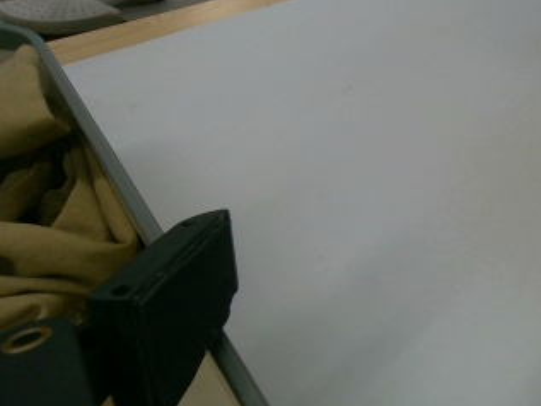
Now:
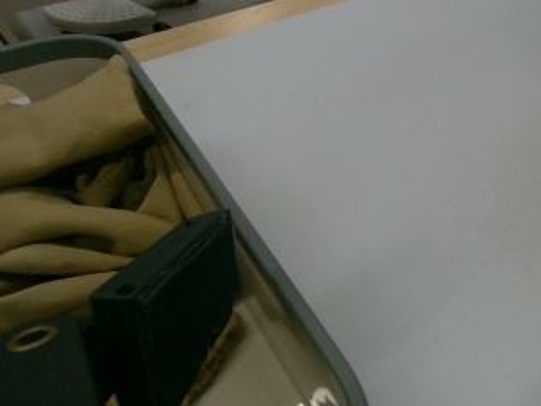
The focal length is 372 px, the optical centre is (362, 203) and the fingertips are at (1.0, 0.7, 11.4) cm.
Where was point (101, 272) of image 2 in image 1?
[6, 296]
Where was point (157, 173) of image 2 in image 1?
[77, 180]
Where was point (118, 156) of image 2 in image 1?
[30, 160]
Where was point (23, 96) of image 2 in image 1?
out of view
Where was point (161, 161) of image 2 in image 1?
[82, 165]
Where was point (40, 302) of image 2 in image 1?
out of view
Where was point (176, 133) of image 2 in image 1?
[89, 136]
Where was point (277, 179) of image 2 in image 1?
[229, 184]
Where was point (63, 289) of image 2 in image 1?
out of view
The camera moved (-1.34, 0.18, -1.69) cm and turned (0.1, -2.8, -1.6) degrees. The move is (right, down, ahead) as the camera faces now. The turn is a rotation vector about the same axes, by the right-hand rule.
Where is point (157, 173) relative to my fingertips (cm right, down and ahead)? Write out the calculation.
Same point in image 1: (77, 180)
Lens distortion: small
Corrected for the turn = (77, 180) rotated by (-0.1, 2.8, 1.6) degrees = (106, 174)
Disparity in x = 106 - 157 = -51 px
Pixels from centre = 106 - 362 = -256 px
Depth = (focal length * move right - pixels from centre * move ahead) / disparity = (372 * (-1.34) - (-256) * (-1.69)) / (-51) = (-498.48 - 432.64) / (-51) = -931.12 / (-51) = 18.3 cm
Right of the camera = (x - centre x) * depth / focal length = (157 - 362) * 18.3 / 372 = -10.1 cm
Down from the camera = (y - centre y) * depth / focal length = (173 - 203) * 18.3 / 372 = -1.5 cm
From the fingertips = (right, down, depth) - fingertips = (-10.1, -1.5, 18.3) - (1.0, 0.7, 11.4) = (-11.1, -2.2, 6.9) cm
Between the fingers? no
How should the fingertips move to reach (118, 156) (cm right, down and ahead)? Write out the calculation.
Same point in image 1: (30, 160)
Lens distortion: small
Corrected for the turn = (30, 160) rotated by (-0.1, 2.8, 1.6) degrees = (63, 154)
Disparity in x = 63 - 118 = -55 px
Pixels from centre = 63 - 362 = -299 px
Depth = (focal length * move right - pixels from centre * move ahead) / disparity = (372 * (-1.34) - (-299) * (-1.69)) / (-55) = (-498.48 - 505.31) / (-55) = -1003.79 / (-55) = 18.3 cm
Right of the camera: about -12.2 cm
Down from the camera: about -2.3 cm
From the fingertips = (right, down, depth) - fingertips = (-12.2, -2.3, 18.3) - (1.0, 0.7, 11.4) = (-13.2, -3.0, 6.9) cm
Between the fingers? no
